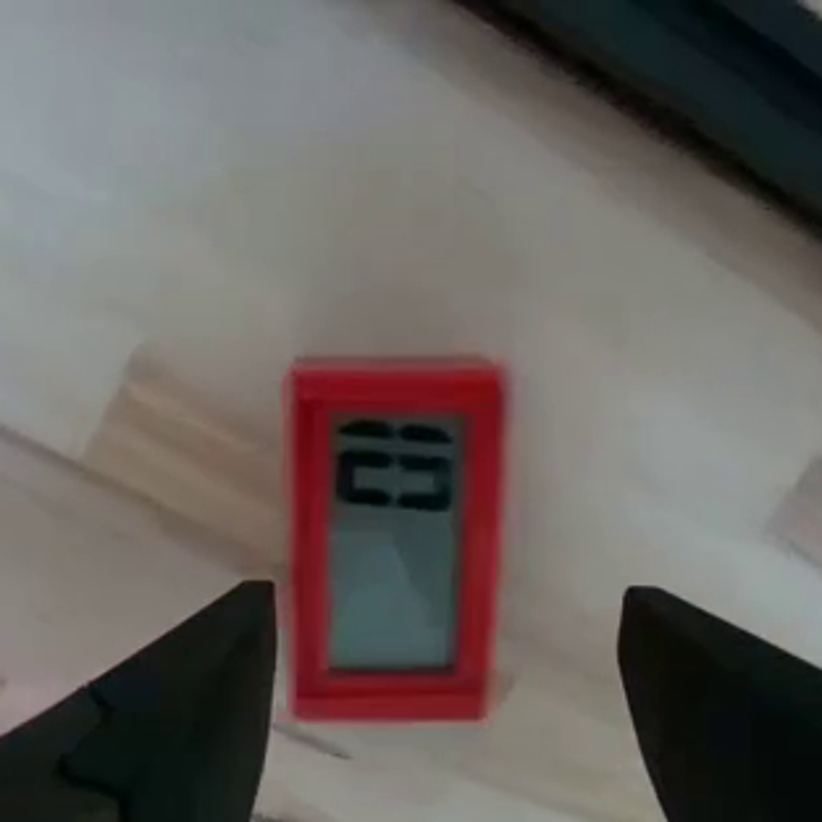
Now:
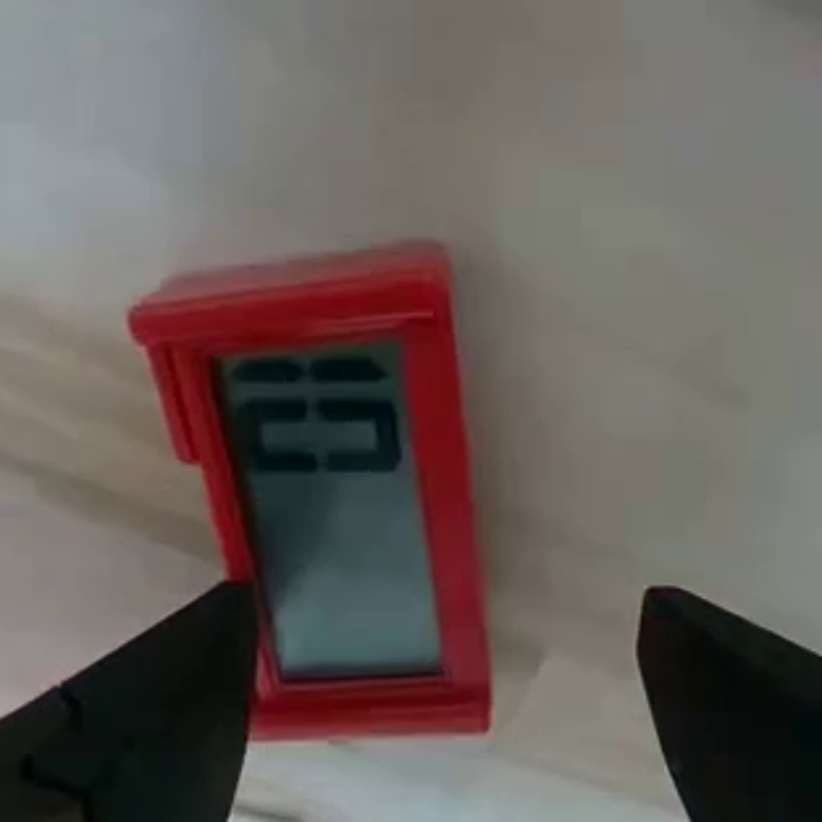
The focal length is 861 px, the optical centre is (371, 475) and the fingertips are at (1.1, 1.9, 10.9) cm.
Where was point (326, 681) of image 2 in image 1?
[361, 674]
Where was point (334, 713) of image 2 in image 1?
[363, 700]
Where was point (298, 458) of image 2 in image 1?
[377, 495]
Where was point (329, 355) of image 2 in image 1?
[414, 422]
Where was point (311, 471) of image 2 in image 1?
[384, 506]
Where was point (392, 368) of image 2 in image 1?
[456, 436]
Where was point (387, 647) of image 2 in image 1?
[412, 651]
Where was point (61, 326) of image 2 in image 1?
[191, 391]
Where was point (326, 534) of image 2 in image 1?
[385, 555]
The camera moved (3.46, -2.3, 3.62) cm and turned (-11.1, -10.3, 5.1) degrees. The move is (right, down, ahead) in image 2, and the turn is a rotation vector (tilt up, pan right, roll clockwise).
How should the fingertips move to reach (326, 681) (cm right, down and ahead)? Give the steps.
Match in image 1: (361, 674)
Lens distortion: small
Corrected for the turn = (361, 674) rotated by (11.1, 10.3, -5.1) degrees = (526, 498)
Shift in x = 526 - 326 = 200 px
Pixels from centre = 526 - 371 = 155 px
Depth = (focal length × move right - pixels from centre × move ahead) / shift = (861 × 3.46 - 155 × 3.62) / 200 = (2979.06 - 561.1) / 200 = 2417.96 / 200 = 12.1 cm
Right of the camera = (x - centre x) × depth / focal length = (326 - 371) × 12.1 / 861 = -0.6 cm
Down from the camera = (y - centre y) × depth / focal length = (681 - 475) × 12.1 / 861 = 2.9 cm
From the fingertips = (right, down, depth) - fingertips = (-0.6, 2.9, 12.1) - (1.1, 1.9, 10.9) = (-1.7, 1.0, 1.2) cm
Would closing now pinch that exact spot? maybe
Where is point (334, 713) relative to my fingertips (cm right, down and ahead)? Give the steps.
Match in image 1: (363, 700)
Lens distortion: small
Corrected for the turn = (363, 700) rotated by (11.1, 10.3, -5.1) degrees = (530, 523)
Shift in x = 530 - 334 = 196 px
Pixels from centre = 530 - 371 = 159 px
Depth = (focal length × move right - pixels from centre × move ahead) / shift = (861 × 3.46 - 159 × 3.62) / 196 = (2979.06 - 575.58) / 196 = 2403.48 / 196 = 12.3 cm
Right of the camera = (x - centre x) × depth / focal length = (334 - 371) × 12.3 / 861 = -0.5 cm
Down from the camera = (y - centre y) × depth / focal length = (713 - 475) × 12.3 / 861 = 3.4 cm
From the fingertips = (right, down, depth) - fingertips = (-0.5, 3.4, 12.3) - (1.1, 1.9, 10.9) = (-1.6, 1.5, 1.4) cm
Would closing now pinch that exact spot? no
